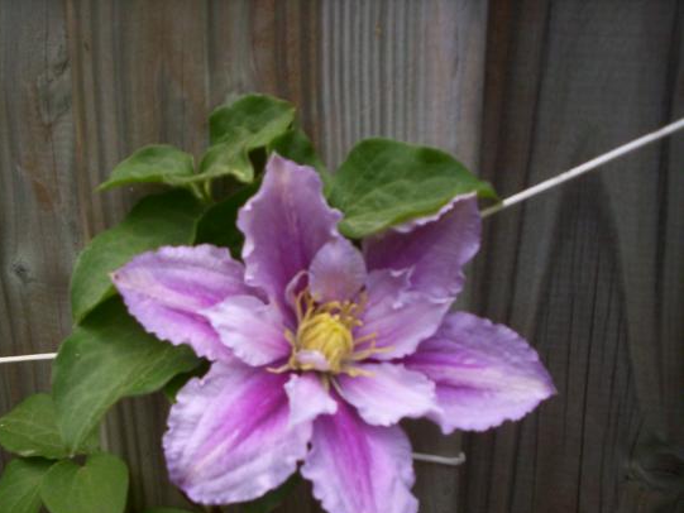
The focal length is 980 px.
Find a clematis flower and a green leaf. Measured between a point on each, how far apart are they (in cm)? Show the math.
Clematis flower: at (325, 353), depth ~ 30.3 cm
Green leaf: at (397, 185), depth ~ 31.3 cm
Difference in the image plane ~ 5.9 cm
Depth difference = 31.3 - 30.3 = 1.0 cm
Distance = sqrt(difference in the image plane**2 + depth difference**2) = sqrt(5.9**2 + 1.0**2) = 6.0 cm
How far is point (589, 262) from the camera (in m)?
0.352
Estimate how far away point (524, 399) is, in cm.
30.1
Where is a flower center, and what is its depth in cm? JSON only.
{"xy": [325, 337], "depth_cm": 30.4}
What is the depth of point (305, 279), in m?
0.312
